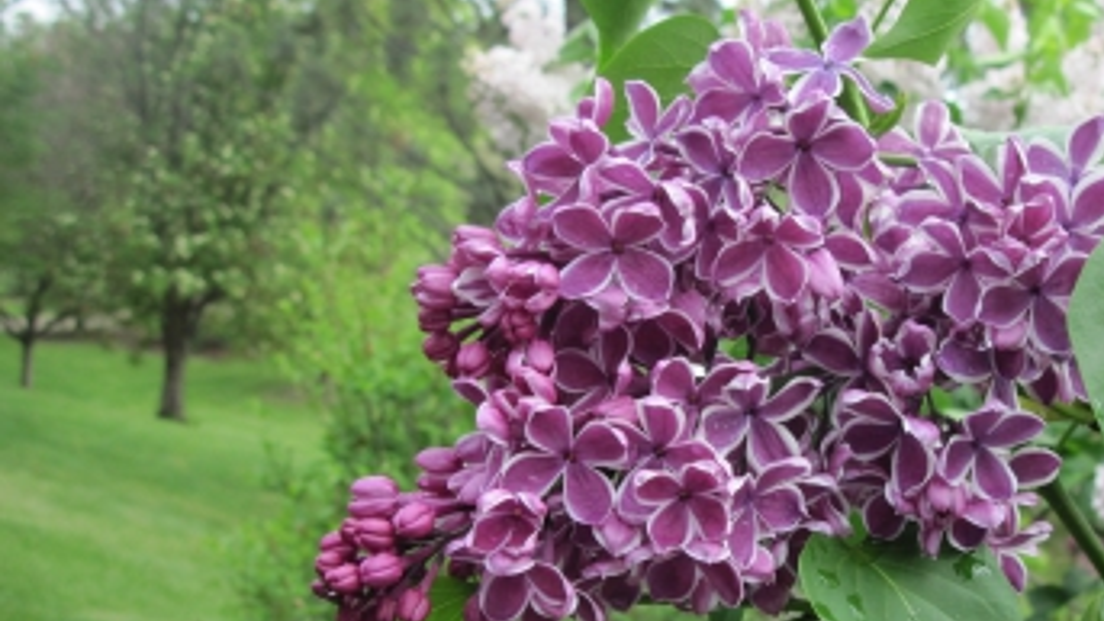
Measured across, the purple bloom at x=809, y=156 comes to 0.9 inches.
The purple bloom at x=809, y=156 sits 12.3 inches from the camera.
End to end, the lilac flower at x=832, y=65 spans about 1.0 inches.
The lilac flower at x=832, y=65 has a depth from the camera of 12.7 inches.
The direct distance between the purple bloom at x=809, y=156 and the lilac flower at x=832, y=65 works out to 0.8 inches.
